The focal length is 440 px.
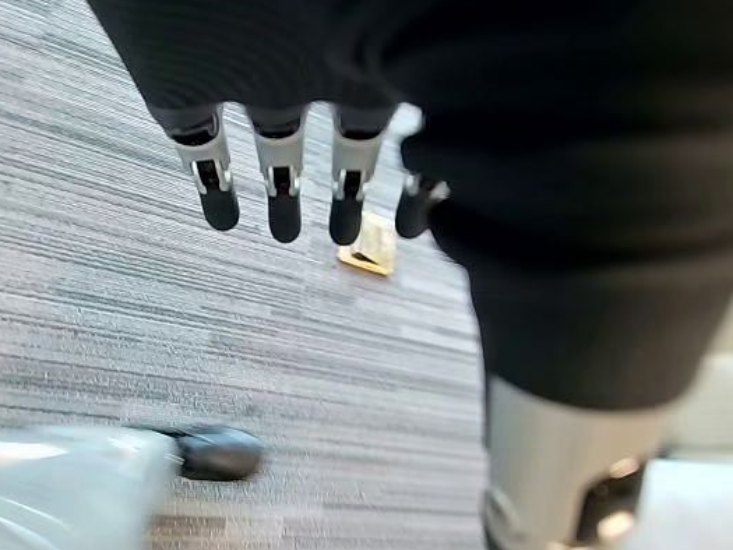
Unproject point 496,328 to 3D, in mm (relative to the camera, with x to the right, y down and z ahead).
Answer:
(19, 8, 63)

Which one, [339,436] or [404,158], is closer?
[404,158]

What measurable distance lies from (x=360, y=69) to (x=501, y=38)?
0.025 m

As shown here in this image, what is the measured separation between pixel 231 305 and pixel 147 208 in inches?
6.83

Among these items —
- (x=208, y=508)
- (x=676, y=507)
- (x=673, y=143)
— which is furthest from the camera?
(x=676, y=507)

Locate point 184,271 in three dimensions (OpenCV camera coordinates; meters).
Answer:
(-0.254, -0.004, 0.604)

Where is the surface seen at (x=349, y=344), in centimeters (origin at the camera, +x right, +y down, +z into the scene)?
(-2.7, 11.2, 69.0)

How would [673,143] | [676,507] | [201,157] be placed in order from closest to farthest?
1. [673,143]
2. [201,157]
3. [676,507]

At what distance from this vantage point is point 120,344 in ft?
1.790

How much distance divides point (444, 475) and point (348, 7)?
0.757 m

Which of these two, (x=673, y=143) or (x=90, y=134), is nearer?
(x=673, y=143)

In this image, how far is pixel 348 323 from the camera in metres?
0.698

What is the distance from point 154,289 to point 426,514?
537 mm

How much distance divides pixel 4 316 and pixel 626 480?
636 millimetres

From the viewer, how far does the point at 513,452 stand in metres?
0.068

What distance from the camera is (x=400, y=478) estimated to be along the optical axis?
67.2cm

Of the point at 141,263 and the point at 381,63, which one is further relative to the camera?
the point at 141,263

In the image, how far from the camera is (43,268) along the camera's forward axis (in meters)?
0.529

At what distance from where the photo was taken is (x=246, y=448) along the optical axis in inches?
22.60

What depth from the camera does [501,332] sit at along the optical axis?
63 millimetres

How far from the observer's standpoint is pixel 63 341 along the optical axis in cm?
51.9

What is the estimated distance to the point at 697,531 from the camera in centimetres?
71.0

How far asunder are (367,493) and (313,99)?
66.5 centimetres
